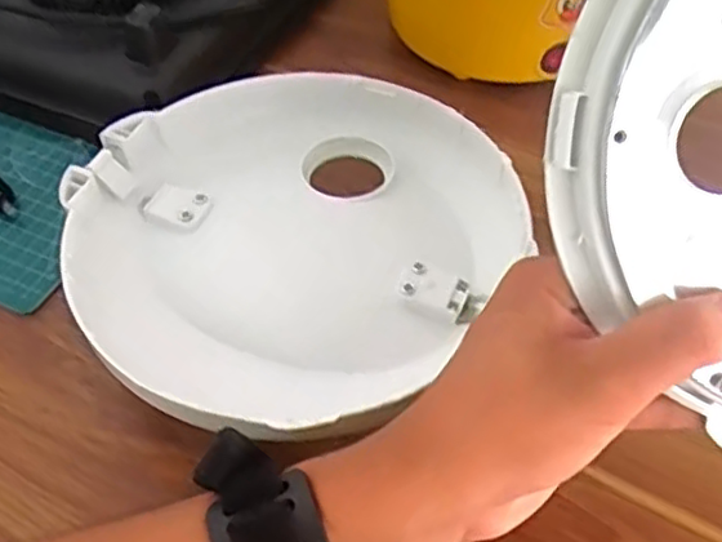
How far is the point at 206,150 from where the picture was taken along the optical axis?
0.395 m

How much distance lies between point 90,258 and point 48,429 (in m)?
0.080

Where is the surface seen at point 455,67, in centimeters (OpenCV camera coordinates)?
(5.9, -12.8, 49.8)

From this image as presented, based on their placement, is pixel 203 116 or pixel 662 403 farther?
pixel 203 116

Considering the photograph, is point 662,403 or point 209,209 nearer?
point 662,403

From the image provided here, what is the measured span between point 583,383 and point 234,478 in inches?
4.55

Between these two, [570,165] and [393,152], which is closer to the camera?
[570,165]

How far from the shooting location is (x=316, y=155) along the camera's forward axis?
40.2 centimetres

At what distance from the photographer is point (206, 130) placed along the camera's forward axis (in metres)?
0.398

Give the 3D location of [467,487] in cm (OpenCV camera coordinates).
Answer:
(3.3, 6.8, 25.0)

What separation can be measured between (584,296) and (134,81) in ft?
1.022

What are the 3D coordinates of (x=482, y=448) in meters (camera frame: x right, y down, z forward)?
(0.038, 0.055, 0.247)

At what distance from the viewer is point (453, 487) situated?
0.817 ft

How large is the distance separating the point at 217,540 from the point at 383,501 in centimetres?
5.4

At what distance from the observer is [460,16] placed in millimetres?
485

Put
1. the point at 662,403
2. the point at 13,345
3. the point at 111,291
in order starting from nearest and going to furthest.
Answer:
the point at 662,403 → the point at 111,291 → the point at 13,345

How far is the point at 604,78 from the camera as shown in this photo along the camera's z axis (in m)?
0.238

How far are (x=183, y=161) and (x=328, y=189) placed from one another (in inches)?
2.92

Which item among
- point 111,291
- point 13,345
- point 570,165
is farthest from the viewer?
point 13,345

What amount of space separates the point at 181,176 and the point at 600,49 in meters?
0.219

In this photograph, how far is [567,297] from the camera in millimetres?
267

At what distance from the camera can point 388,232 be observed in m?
0.377

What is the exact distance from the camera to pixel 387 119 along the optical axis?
0.409m
